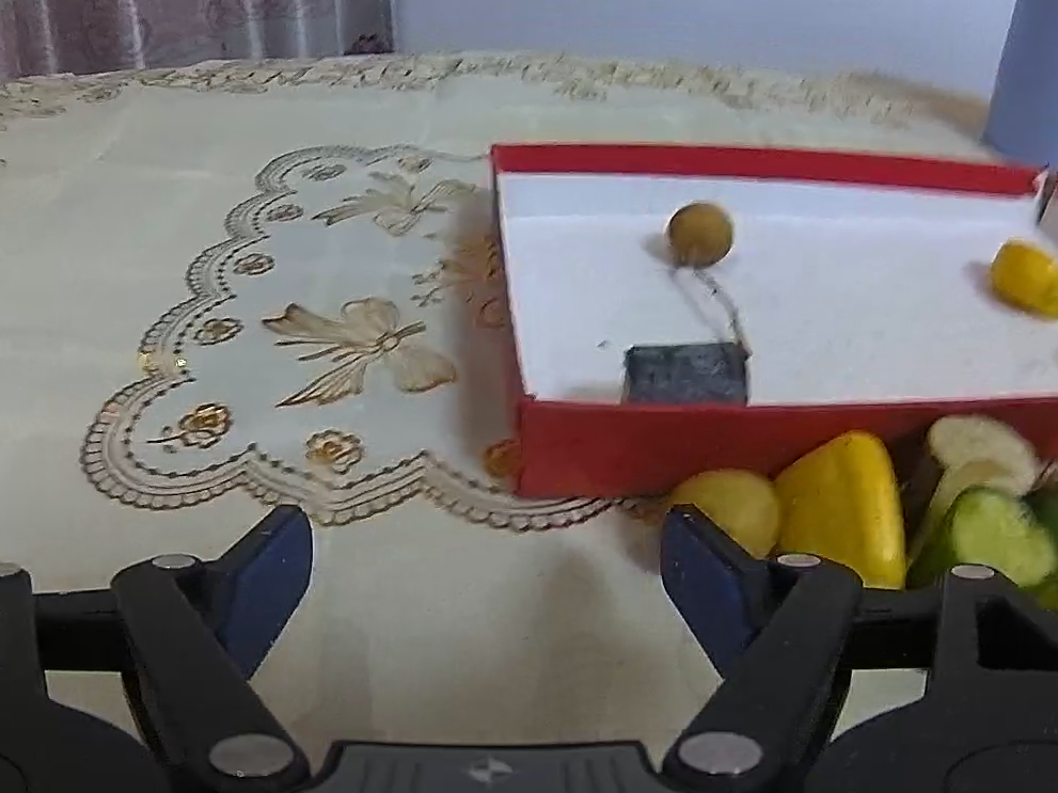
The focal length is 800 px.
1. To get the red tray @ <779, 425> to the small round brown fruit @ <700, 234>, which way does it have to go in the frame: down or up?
Up.
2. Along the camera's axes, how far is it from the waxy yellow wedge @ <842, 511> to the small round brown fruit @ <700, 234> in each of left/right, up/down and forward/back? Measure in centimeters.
Left 0.0 cm, up 8.1 cm and forward 13.6 cm.
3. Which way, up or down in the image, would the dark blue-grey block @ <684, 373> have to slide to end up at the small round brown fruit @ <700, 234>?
Up.
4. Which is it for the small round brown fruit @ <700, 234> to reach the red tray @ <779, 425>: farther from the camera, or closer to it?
Closer.
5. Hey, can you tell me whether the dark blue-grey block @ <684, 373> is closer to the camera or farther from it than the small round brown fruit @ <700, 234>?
Closer.
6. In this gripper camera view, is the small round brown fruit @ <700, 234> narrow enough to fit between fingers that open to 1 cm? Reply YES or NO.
NO.
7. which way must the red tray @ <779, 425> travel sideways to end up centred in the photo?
Left.
